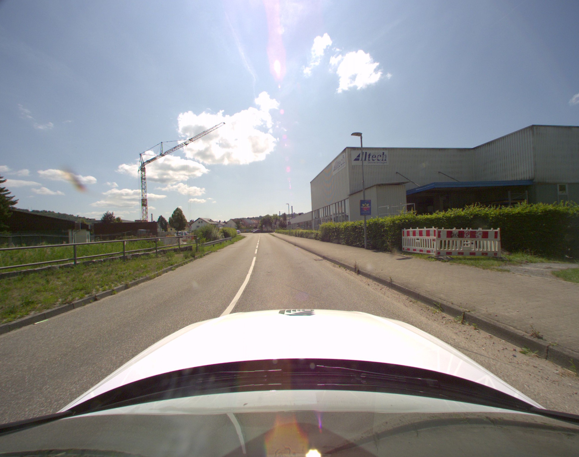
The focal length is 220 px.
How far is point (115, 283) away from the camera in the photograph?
6.53 metres

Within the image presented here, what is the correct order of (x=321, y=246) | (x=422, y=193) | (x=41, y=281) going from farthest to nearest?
(x=422, y=193)
(x=321, y=246)
(x=41, y=281)

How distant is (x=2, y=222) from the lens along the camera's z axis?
31217 mm

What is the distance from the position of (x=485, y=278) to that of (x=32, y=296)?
1039 cm

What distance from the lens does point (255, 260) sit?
1072cm

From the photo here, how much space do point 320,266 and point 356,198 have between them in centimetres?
1310

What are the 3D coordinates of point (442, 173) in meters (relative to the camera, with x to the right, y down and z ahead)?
(15.96, -5.70, 23.26)

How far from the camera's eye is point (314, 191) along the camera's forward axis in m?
35.6

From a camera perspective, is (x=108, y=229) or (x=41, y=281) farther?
(x=108, y=229)

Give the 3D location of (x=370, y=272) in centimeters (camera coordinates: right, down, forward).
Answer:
(232, 135, 651)

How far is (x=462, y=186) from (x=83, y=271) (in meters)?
23.8

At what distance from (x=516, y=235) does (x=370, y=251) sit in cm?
602

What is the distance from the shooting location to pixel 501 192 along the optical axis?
2157 centimetres

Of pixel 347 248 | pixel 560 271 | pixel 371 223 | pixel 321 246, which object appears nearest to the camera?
pixel 560 271

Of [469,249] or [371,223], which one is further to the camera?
[371,223]

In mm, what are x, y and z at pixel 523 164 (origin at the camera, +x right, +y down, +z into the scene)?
(20711, -5557, 19546)

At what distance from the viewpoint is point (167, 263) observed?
10.1m

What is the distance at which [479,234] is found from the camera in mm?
7586

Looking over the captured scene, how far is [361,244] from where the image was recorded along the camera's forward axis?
1332 centimetres

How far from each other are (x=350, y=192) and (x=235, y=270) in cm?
1641

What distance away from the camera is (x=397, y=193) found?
16.9 meters

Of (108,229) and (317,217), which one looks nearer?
(317,217)

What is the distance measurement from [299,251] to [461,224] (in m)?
8.83
